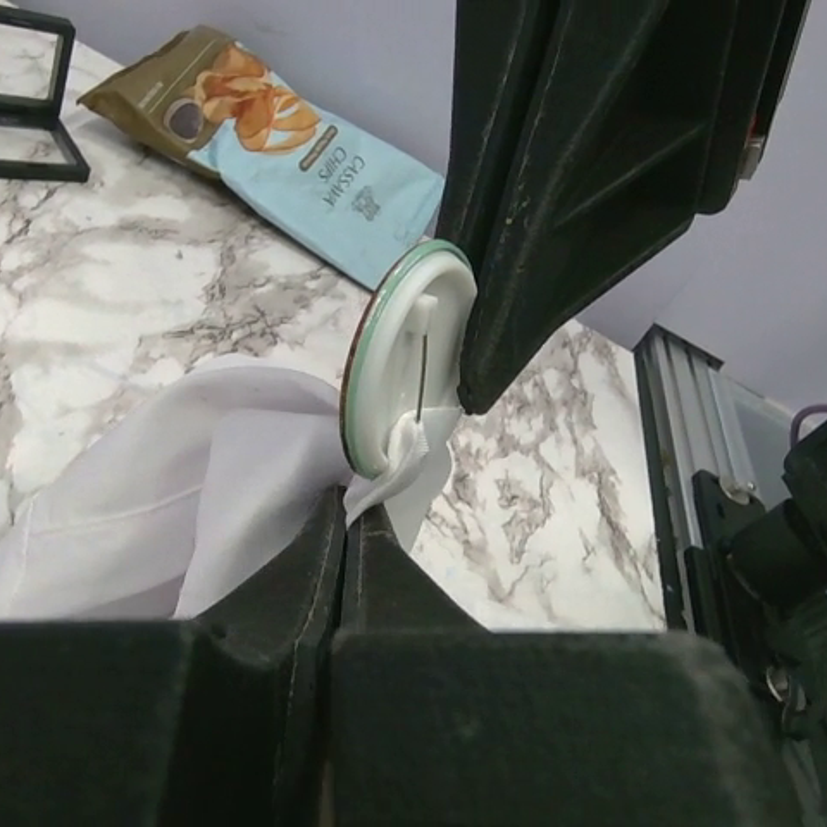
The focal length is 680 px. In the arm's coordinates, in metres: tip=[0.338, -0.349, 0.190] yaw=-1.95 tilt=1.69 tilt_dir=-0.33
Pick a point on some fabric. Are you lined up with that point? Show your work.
Fabric: pixel (242, 490)
Going straight down, the gripper lands at: (187, 771)
Gap right in the image ≈ -0.024 m, ignoring height (the point only appears right of the landing spot because of the viewpoint)
Gap up in the image ≈ 0.006 m
Image right, in the arm's axes = (cos(yaw), sin(yaw)) = (cos(-1.95), sin(-1.95)) = (-0.370, -0.929)
Image up, in the arm's axes = (-sin(yaw), cos(yaw)) = (0.929, -0.370)
Move = gap right · image right + gap up · image up = -0.024 · (-0.370, -0.929) + 0.006 · (0.929, -0.370) = (0.014, 0.020) m
Goal = tip + move = (0.338, -0.349) + (0.014, 0.020) = (0.352, -0.329) m
Distance to move = √(0.014² + 0.020²) = 0.024 m
Lined up (within 0.02 m)? 0.024 ≥ 0.02, so no
